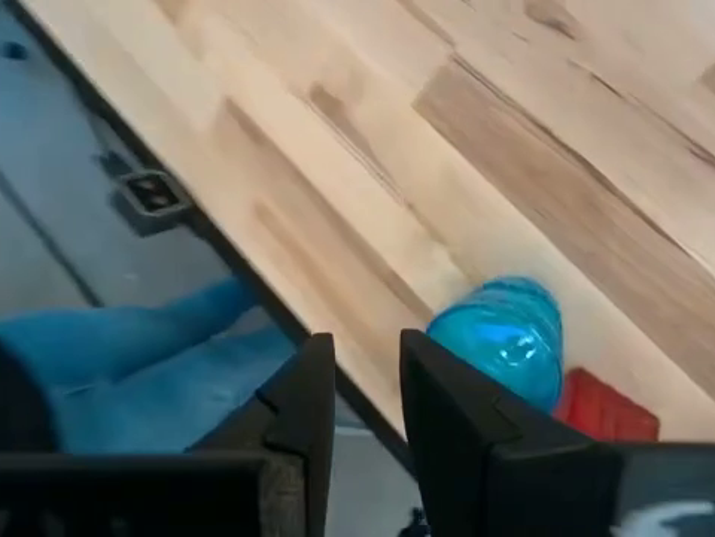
1. Estimate depth: the point at (x=270, y=58). No need to be exact.
Depth: 339 millimeters.
2. If I'm looking through this camera, how far away is the point at (x=675, y=154)? No need to be exact.
It's 251 millimeters away.
3. How far do you reckon the point at (x=675, y=154) is from the point at (x=607, y=67)? No need to be exact.
55 millimeters or so.
4. the point at (x=137, y=248) further from lens than the point at (x=645, y=312)
Yep.
